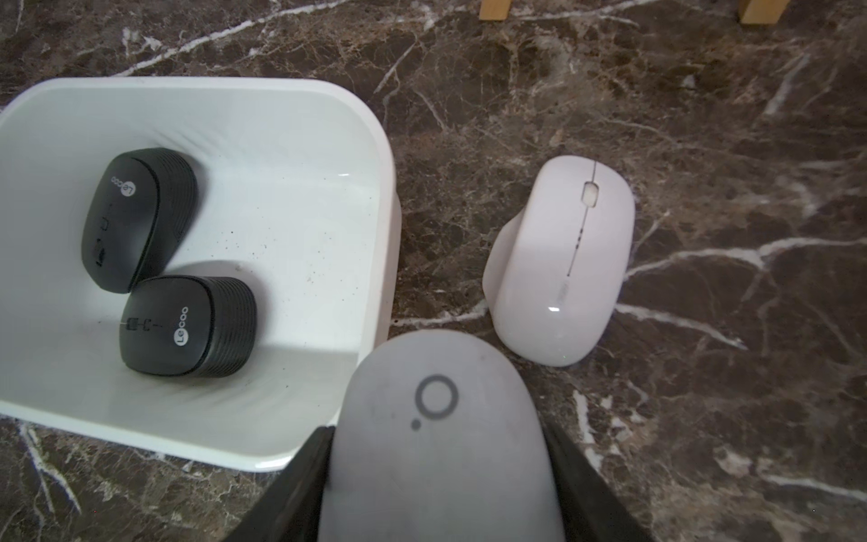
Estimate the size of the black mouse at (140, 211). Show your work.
Real size: about 9.5 cm
Edge pixels: (114, 291), (162, 148)
Apparent size = sqrt((162 - 114)^2 + (291 - 148)^2) = 151 px
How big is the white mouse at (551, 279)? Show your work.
Real size: about 10.9 cm
Edge pixels: (525, 358), (593, 160)
Apparent size = sqrt((593 - 525)^2 + (358 - 160)^2) = 209 px
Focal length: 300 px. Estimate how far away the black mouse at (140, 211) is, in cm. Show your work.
Depth = focal length * real size / apparent size = 300 * 9.5 / 151 = 18.9 cm
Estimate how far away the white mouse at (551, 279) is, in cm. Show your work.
Depth = focal length * real size / apparent size = 300 * 10.9 / 209 = 15.6 cm
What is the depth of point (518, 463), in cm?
7.1
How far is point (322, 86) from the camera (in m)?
0.14
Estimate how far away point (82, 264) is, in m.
0.21
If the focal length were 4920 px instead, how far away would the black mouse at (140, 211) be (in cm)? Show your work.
Depth = focal length * real size / apparent size = 4920 * 9.5 / 151 = 309.5 cm
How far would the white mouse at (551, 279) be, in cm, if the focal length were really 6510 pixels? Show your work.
Depth = focal length * real size / apparent size = 6510 * 10.9 / 209 = 339.5 cm
